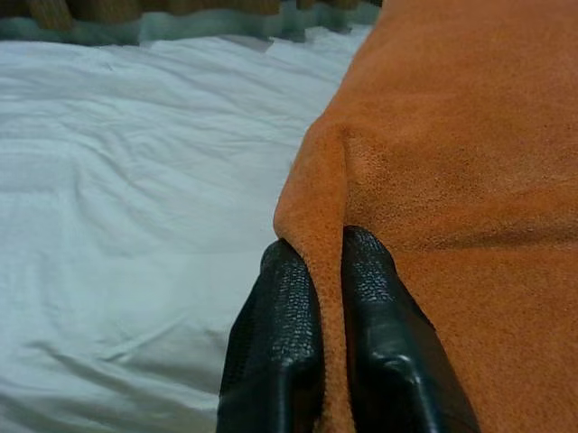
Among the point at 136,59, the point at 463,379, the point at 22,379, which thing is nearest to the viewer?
the point at 463,379

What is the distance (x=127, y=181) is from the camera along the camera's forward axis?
56.5 cm

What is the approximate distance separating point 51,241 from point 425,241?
0.486 meters

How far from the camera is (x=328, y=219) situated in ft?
0.251

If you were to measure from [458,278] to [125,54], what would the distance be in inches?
40.97

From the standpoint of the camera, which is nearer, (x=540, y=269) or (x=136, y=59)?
(x=540, y=269)

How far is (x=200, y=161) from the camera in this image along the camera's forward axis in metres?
0.617

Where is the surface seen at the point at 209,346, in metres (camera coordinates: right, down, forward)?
(-0.085, 0.137, 0.386)

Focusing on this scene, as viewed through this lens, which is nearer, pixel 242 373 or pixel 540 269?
pixel 242 373

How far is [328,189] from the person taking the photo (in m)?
0.085

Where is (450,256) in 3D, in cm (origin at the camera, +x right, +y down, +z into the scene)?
(4.5, 1.1, 10.3)

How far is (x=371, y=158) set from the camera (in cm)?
10.7

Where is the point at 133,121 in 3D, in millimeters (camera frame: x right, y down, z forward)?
(-306, -184, 709)

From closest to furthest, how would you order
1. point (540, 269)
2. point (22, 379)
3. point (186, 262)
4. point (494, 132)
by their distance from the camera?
point (540, 269)
point (494, 132)
point (22, 379)
point (186, 262)

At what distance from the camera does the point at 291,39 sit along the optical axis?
3.488 feet

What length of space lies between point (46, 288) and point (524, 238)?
1.488 feet

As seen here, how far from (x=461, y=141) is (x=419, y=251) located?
1.68 inches

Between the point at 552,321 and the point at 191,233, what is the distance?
0.440 meters

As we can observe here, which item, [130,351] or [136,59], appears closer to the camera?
[130,351]

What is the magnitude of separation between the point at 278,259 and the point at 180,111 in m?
0.749

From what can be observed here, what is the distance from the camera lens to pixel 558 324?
87mm

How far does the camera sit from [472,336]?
0.085 m

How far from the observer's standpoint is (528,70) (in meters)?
0.140
